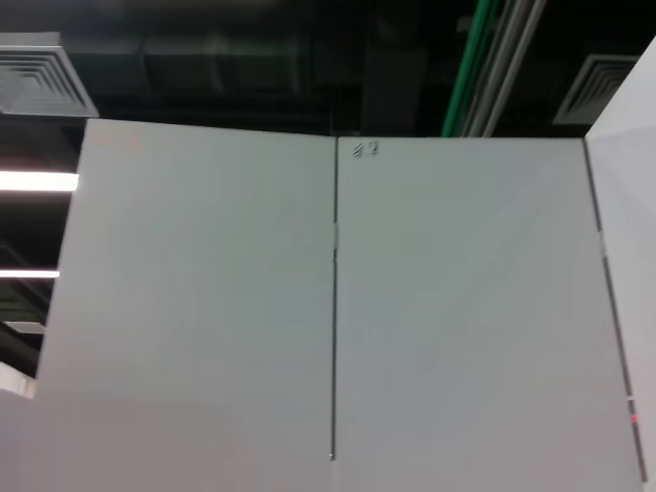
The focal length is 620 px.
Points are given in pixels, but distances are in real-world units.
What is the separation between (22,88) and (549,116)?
8.049 feet

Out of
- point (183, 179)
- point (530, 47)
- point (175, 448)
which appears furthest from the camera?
point (530, 47)

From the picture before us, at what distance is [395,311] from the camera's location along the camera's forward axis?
86.4 cm

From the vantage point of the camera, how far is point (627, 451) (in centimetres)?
79.1

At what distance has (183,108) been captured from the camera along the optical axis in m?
3.076

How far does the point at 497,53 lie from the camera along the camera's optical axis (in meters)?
2.537

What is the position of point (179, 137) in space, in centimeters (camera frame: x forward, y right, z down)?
(96.3, -23.9, -17.0)

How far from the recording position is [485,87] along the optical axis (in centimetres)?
267.2

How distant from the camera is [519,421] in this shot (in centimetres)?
80.7

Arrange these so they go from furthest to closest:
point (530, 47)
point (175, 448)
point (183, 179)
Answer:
1. point (530, 47)
2. point (183, 179)
3. point (175, 448)

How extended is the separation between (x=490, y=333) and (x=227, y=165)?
45.9cm

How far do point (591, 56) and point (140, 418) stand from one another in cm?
251.1

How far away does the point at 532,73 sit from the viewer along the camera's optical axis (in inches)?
109.31

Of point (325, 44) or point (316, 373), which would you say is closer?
point (316, 373)

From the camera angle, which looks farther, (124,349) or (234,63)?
(234,63)

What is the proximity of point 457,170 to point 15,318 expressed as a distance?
5.786 metres

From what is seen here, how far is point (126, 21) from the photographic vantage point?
8.589 ft

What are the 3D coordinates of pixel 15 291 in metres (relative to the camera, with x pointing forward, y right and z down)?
(5.153, -2.621, 0.361)

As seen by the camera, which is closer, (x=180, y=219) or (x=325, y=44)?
(x=180, y=219)

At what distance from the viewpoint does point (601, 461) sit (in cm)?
78.9

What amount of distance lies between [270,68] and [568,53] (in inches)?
50.49

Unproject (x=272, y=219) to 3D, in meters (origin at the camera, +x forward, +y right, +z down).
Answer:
(0.913, -0.092, -0.041)

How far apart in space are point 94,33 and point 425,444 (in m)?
2.460
